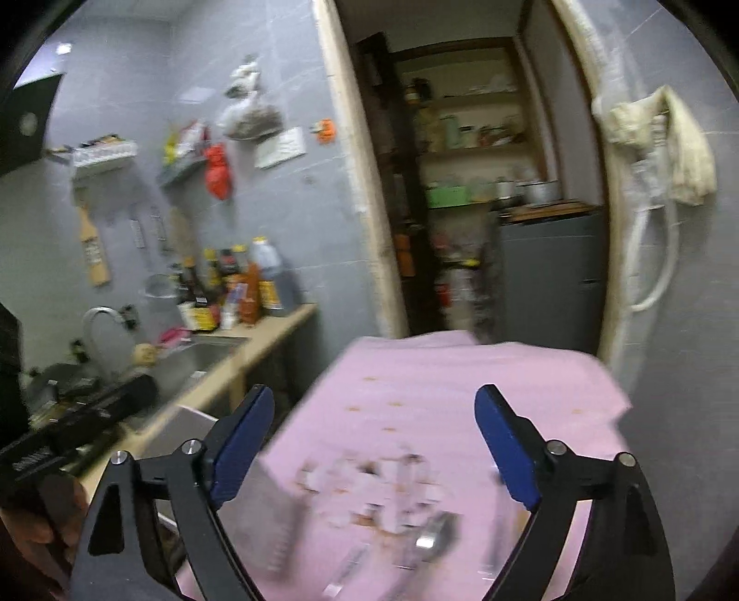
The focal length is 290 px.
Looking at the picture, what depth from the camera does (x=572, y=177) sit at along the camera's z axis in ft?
3.717

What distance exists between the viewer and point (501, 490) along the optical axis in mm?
242

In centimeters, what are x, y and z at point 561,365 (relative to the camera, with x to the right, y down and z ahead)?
(31.4, 8.9, 38.6)

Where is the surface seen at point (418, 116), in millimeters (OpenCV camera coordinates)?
(322, -1335, 1593)

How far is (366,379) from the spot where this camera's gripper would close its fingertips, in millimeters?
347

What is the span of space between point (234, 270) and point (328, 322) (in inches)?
15.27

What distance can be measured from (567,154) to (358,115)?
4.108 ft

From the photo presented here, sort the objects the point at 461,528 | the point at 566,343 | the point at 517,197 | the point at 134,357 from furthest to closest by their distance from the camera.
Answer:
the point at 517,197 → the point at 566,343 → the point at 134,357 → the point at 461,528

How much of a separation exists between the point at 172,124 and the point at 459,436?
4.657ft

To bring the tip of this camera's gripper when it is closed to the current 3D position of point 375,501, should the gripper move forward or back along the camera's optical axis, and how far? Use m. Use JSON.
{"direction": "forward", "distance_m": 0.141}

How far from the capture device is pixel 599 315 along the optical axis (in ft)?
2.295

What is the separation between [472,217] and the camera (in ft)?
6.067

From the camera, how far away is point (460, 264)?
6.154 ft

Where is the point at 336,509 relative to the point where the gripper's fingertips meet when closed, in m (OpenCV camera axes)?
(-0.041, 0.190, 0.137)

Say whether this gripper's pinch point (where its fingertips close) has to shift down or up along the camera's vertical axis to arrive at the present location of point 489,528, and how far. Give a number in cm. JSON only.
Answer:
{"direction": "down", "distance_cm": 18.1}

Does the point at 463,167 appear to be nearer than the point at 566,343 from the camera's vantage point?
No

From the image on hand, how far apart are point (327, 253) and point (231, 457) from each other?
779 millimetres

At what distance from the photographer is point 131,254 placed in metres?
0.721

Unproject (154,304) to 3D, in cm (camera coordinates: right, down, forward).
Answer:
(-79.1, -2.5, 82.0)

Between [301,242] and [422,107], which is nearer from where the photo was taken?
[301,242]

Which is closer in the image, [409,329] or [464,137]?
[409,329]

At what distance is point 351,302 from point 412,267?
0.794 metres

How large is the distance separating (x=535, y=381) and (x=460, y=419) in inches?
5.49

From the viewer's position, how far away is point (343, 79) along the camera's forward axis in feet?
1.913

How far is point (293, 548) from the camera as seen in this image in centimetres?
22.0

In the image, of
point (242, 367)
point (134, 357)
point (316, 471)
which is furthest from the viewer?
point (134, 357)

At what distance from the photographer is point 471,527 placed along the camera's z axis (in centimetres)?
21.3
